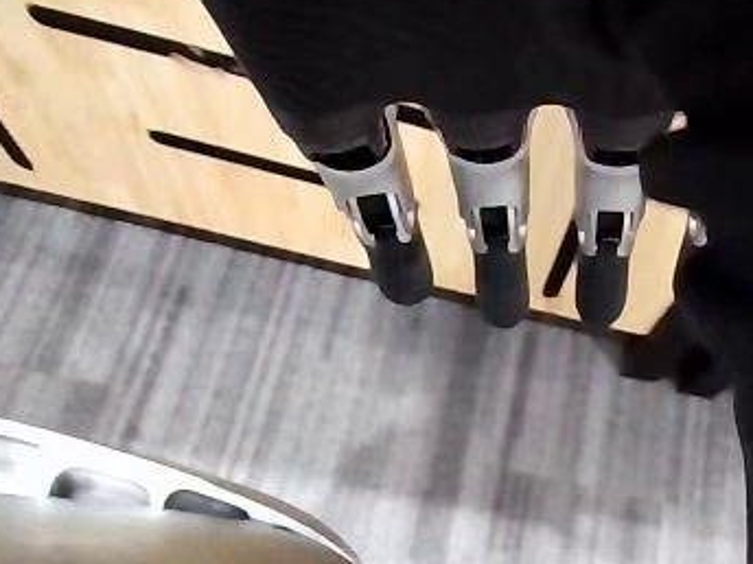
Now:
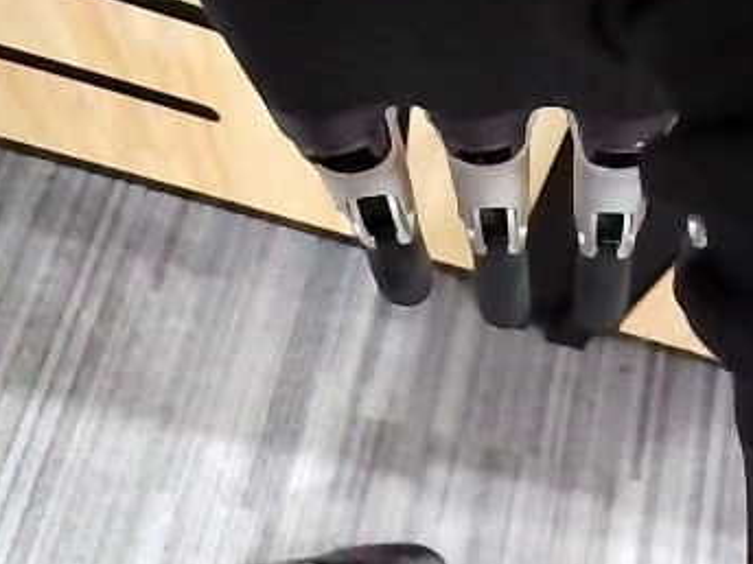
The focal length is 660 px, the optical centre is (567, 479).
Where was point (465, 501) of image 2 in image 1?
[611, 550]
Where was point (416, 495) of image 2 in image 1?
[567, 545]
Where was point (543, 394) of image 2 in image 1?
[679, 443]
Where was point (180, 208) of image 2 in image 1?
[343, 284]
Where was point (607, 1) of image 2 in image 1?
on the gripper
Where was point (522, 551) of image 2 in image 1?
out of view
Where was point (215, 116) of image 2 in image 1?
hidden
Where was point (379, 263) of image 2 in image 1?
on the gripper
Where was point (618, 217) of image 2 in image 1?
on the gripper
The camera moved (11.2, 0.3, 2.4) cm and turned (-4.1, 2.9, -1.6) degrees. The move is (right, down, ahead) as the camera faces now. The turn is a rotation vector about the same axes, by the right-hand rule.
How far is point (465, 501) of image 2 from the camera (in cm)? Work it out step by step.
Same point in image 1: (611, 550)
Lens distortion: small
With the camera's turn undone = (611, 550) rotated by (4.1, -2.9, 1.6) degrees = (576, 503)
Parallax in x = 576 − 465 = 111 px
Pixels from centre = 576 − 567 = 9 px
Depth = (focal length × move right − pixels from centre × move ahead) / parallax = (660 × 11.2 − 9 × 2.4) / 111 = (7392 − 21.6) / 111 = 7370.4 / 111 = 66.4 cm
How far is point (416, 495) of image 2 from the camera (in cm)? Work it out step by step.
Same point in image 1: (567, 545)
Lens distortion: small
With the camera's turn undone = (567, 545) rotated by (4.1, -2.9, 1.6) degrees = (532, 497)
Parallax in x = 532 − 416 = 116 px
Pixels from centre = 532 − 567 = -35 px
Depth = (focal length × move right − pixels from centre × move ahead) / parallax = (660 × 11.2 − (-35) × 2.4) / 116 = (7392 − (-84)) / 116 = 7476 / 116 = 64.4 cm
